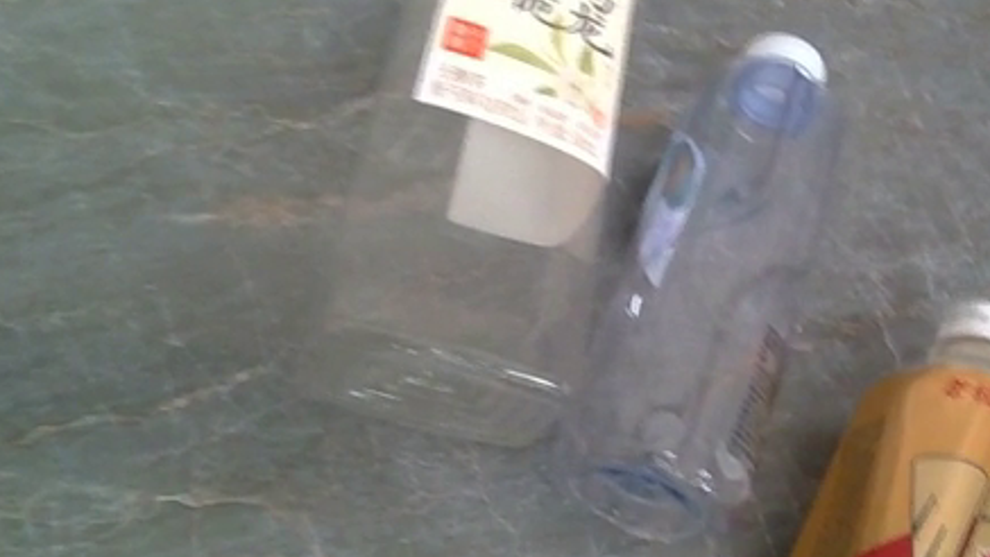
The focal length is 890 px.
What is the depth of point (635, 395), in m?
0.226
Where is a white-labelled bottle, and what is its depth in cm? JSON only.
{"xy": [454, 324], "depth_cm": 21.4}
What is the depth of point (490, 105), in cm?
23.9
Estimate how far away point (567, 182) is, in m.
0.243
